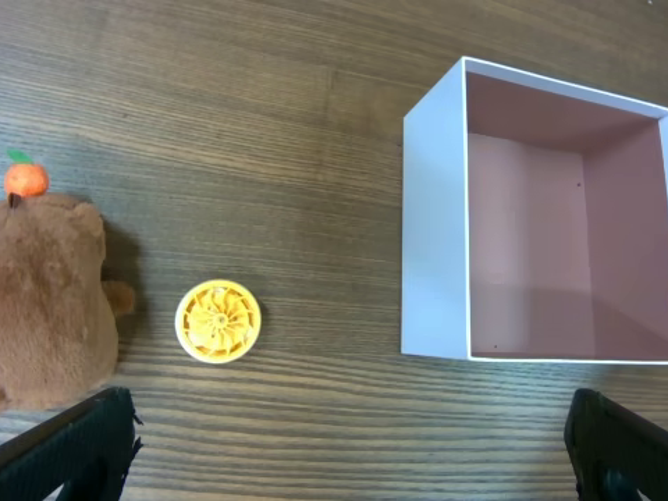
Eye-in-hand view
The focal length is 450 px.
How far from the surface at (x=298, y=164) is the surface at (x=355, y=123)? 60 millimeters
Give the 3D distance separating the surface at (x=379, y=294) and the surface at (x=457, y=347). 87 millimeters
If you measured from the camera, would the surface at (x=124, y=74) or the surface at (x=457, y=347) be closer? The surface at (x=457, y=347)
